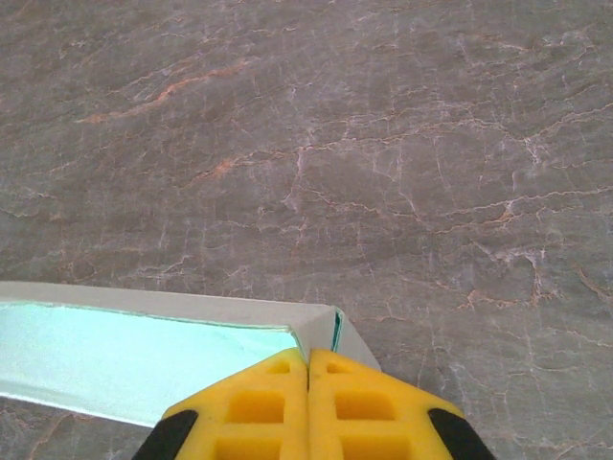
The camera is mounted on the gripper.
Question: Tell me the distance from the viewpoint to the surface at (579, 212).
1: 0.47 m 2: 0.31 m 3: 0.20 m
Answer: 3

Question: What is the depth value of the surface at (419, 202)?
1: 0.41 m 2: 0.23 m
Answer: 2

Question: Okay, how far behind the surface at (539, 358) does the surface at (541, 180) sit (m)? Round it.
Answer: 0.03 m

Question: Which one is closer to the lens, the surface at (92, 206) or the surface at (360, 264), in this image?
1: the surface at (360, 264) 2: the surface at (92, 206)
Answer: 1

